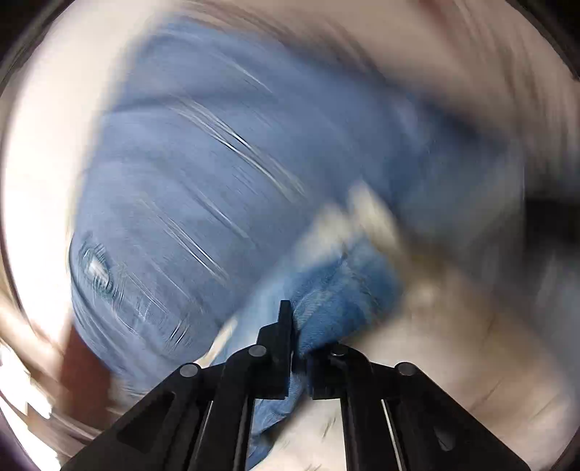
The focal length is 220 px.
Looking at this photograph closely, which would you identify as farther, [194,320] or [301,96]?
[194,320]

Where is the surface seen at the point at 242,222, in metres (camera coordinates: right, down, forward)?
(-0.066, -0.032, 0.279)

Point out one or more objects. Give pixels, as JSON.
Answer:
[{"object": "jeans", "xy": [337, 297]}]

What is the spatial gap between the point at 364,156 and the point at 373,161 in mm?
11

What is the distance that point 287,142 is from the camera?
23.0 cm

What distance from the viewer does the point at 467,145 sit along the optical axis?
0.158 m

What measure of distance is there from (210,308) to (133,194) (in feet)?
0.734

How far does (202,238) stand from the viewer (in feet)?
0.967

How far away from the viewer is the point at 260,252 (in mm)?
293

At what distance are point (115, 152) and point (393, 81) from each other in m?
0.416

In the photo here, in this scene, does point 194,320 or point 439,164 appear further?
point 194,320

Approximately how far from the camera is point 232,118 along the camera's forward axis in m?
0.224

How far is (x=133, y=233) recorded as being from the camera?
304 millimetres

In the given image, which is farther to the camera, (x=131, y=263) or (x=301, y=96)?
(x=131, y=263)

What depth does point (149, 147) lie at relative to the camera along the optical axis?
24.7 centimetres

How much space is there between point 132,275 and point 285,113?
1.204 ft

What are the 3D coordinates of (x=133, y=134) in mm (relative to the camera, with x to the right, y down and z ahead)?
(-243, -172, 240)

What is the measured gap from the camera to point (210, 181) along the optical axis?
0.260 metres
